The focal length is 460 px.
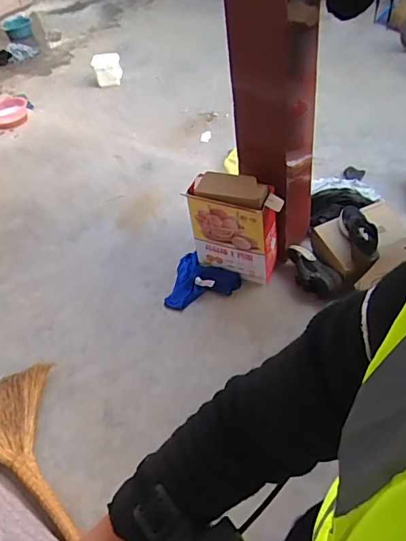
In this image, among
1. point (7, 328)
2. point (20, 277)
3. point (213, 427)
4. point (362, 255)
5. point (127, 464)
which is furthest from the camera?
point (20, 277)

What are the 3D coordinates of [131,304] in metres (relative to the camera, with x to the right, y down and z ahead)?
(-0.311, 0.147, 1.969)

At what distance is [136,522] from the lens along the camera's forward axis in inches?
15.41

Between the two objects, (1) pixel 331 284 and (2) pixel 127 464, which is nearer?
(2) pixel 127 464

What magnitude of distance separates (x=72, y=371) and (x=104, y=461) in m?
0.420

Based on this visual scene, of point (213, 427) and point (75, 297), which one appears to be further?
point (75, 297)

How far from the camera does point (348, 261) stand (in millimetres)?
1677

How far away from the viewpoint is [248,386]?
39.8cm

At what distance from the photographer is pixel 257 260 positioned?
5.837 ft

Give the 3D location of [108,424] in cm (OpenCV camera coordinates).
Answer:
(-31.9, 52.0, 153.1)

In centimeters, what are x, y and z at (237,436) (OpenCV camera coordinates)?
(2.9, 13.8, 37.9)

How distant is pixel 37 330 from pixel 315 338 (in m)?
1.694

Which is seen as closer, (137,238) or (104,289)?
(104,289)

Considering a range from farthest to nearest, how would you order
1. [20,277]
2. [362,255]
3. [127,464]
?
[20,277]
[362,255]
[127,464]

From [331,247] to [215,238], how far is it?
0.441m

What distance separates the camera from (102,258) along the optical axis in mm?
2135

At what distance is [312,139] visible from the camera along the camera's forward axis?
8.247 ft

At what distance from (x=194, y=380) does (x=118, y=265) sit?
0.790 metres

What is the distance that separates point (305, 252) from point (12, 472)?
4.159 ft

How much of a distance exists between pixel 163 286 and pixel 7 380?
2.611 feet

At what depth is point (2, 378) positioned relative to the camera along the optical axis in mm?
1664

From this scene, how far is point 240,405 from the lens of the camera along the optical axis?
1.290 feet

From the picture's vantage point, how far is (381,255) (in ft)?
5.327
